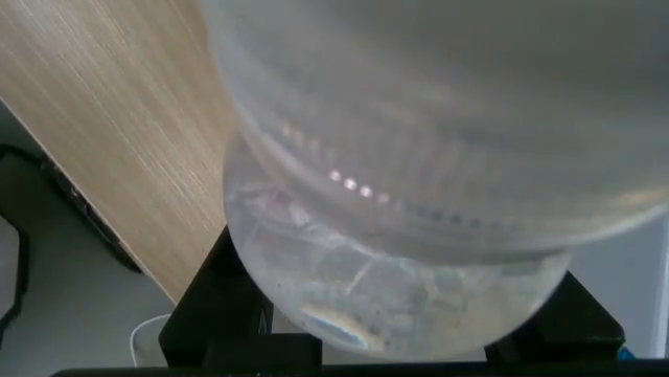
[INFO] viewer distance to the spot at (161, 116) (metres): 0.39
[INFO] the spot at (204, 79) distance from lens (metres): 0.42
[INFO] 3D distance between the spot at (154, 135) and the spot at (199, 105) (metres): 0.07
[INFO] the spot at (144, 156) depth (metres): 0.37
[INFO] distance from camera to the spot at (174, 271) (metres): 0.36
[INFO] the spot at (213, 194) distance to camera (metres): 0.40
